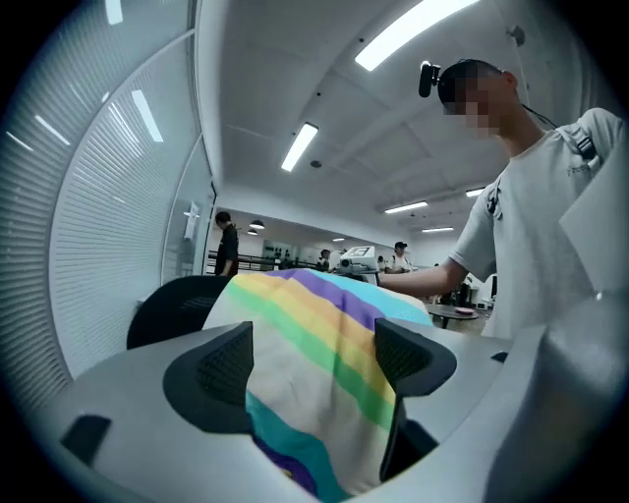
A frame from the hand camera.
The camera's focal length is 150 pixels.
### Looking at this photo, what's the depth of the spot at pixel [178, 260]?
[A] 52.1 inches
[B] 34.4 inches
[A]

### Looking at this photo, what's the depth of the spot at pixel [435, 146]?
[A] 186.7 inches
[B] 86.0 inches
[B]

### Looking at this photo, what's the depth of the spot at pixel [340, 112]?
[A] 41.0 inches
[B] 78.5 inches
[B]

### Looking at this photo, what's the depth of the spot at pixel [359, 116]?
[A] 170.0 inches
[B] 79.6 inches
[B]

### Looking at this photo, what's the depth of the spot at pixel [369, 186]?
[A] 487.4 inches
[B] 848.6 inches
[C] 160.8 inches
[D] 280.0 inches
[C]

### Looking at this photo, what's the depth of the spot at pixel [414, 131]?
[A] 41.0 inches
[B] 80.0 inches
[B]

